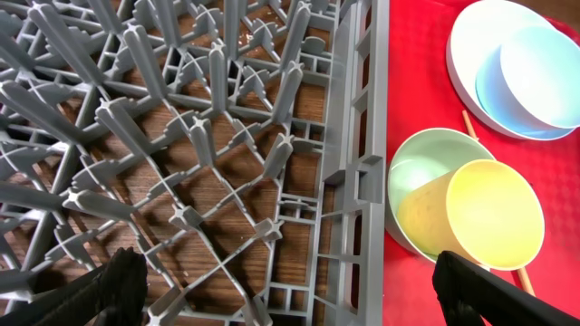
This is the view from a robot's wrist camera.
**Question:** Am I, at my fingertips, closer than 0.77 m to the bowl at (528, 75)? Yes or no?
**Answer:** Yes.

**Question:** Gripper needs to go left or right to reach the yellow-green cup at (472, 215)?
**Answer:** Right.

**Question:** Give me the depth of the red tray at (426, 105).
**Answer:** ~0.32 m.

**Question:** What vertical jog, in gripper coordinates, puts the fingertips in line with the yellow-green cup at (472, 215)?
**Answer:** Down: 0.06 m.

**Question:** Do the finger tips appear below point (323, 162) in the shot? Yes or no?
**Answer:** Yes.

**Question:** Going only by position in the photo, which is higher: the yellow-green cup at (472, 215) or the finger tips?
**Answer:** The yellow-green cup at (472, 215).

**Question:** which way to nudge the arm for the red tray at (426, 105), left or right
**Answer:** Right.

